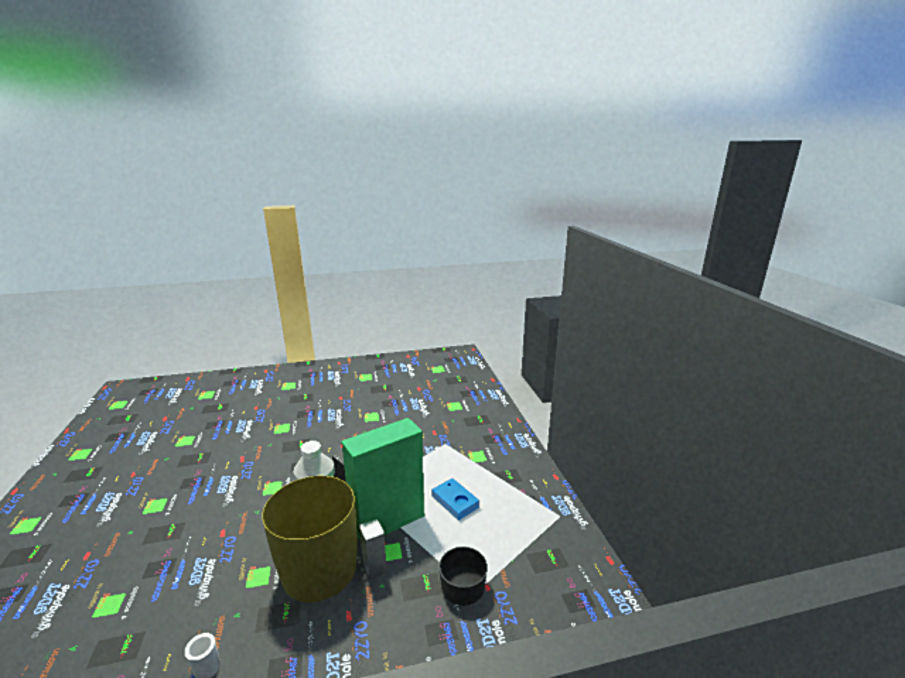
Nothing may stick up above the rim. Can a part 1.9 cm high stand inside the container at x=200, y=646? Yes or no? Yes.
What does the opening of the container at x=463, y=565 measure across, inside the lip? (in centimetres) 6.7 cm.
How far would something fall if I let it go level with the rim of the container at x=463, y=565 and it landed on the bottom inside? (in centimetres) 3.7 cm.
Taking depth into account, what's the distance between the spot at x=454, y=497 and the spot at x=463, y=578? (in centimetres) 15.6 cm.
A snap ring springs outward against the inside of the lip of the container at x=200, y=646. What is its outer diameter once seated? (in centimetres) 2.5 cm.
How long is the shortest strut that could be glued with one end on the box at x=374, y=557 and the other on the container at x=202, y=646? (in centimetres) 20.8 cm.
